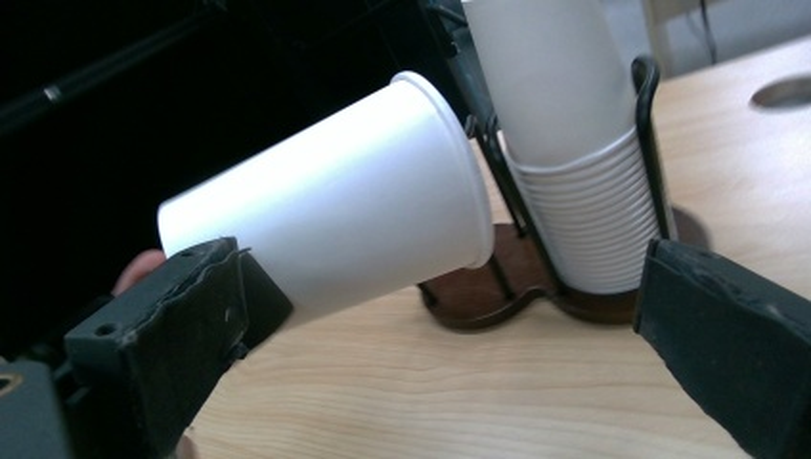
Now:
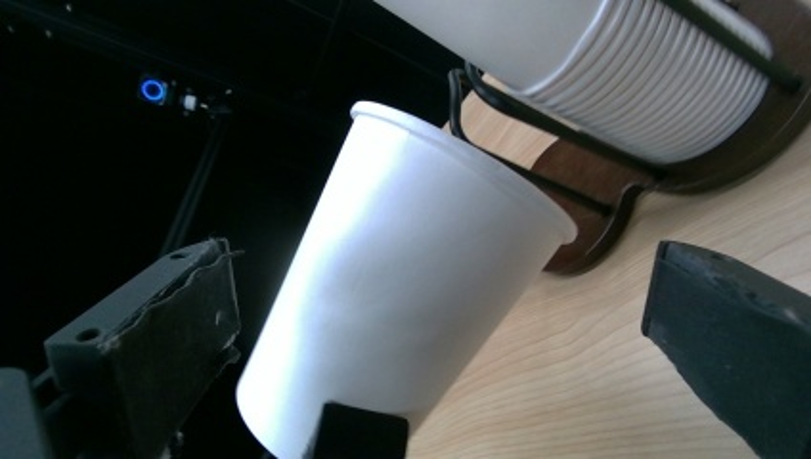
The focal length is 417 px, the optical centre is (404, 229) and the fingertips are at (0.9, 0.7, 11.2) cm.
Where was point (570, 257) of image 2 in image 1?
[460, 314]
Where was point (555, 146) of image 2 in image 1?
[503, 226]
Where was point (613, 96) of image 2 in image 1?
[574, 212]
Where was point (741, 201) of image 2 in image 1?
[603, 341]
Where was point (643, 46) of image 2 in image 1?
[615, 192]
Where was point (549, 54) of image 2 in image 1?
[558, 152]
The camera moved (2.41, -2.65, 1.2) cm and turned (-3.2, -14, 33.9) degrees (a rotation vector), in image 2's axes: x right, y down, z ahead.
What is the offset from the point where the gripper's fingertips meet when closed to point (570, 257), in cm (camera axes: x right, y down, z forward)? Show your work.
Same point in image 1: (460, 314)
Lens distortion: small
Without the rotation = (460, 314) rotated by (3.2, 14, -33.9) degrees = (598, 217)
Shift in y = 217 − 257 = -40 px
Pixels from centre = 217 − 229 = -12 px
Depth = (focal length × move down − pixels from centre × move ahead) / shift = (417 × (-2.65) − (-12) × 1.2) / (-40) = (-1105.05 − (-14.4)) / (-40) = -1090.65 / (-40) = 27.3 cm
Right of the camera = (x − centre x) × depth / focal length = (570 − 404) × 27.3 / 417 = 10.9 cm
Down from the camera = (y − centre y) × depth / focal length = (257 − 229) × 27.3 / 417 = 1.8 cm
From the fingertips = (right, down, depth) − fingertips = (10.9, 1.8, 27.3) − (0.9, 0.7, 11.2) = (10.0, 1.1, 16.1) cm
Is that point where the fingertips would close? no
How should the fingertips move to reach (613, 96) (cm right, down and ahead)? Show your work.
Same point in image 1: (574, 212)
Lens distortion: small
Without the rotation = (574, 212) rotated by (3.2, 14, -33.9) degrees = (651, 48)
Shift in y = 48 − 96 = -48 px
Pixels from centre = 48 − 229 = -181 px
Depth = (focal length × move down − pixels from centre × move ahead) / shift = (417 × (-2.65) − (-181) × 1.2) / (-48) = (-1105.05 − (-217.2)) / (-48) = -887.85 / (-48) = 18.5 cm
Right of the camera = (x − centre x) × depth / focal length = (613 − 404) × 18.5 / 417 = 9.3 cm
Down from the camera = (y − centre y) × depth / focal length = (96 − 229) × 18.5 / 417 = -5.9 cm
From the fingertips = (right, down, depth) − fingertips = (9.3, -5.9, 18.5) − (0.9, 0.7, 11.2) = (8.4, -6.6, 7.3) cm
Is that point where the fingertips would close? no
